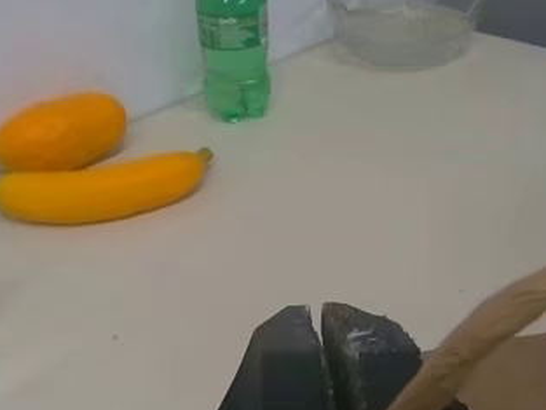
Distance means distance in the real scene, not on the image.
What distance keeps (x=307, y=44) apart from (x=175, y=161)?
13.59 inches

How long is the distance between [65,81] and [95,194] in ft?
0.48

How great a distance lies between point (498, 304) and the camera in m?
0.07

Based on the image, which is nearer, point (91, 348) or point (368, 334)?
point (368, 334)

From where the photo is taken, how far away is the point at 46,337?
42.3 centimetres

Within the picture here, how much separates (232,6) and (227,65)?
0.182 feet

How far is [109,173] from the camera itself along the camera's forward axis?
1.733 feet

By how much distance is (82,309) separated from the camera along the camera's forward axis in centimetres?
44.4

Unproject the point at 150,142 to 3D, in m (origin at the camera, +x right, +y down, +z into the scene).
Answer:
(-0.111, -0.057, 0.641)

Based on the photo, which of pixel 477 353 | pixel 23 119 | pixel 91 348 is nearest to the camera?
pixel 477 353

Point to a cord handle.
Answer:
(525, 307)

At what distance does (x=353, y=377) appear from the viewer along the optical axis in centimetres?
7.0

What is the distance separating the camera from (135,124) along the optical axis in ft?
2.21

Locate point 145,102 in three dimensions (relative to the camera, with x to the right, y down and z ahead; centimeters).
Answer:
(-12.4, -9.9, 68.5)

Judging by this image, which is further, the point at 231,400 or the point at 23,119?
the point at 23,119

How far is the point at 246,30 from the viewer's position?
2.078ft

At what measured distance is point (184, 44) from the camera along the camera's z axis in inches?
27.47

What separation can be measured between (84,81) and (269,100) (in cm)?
18.5
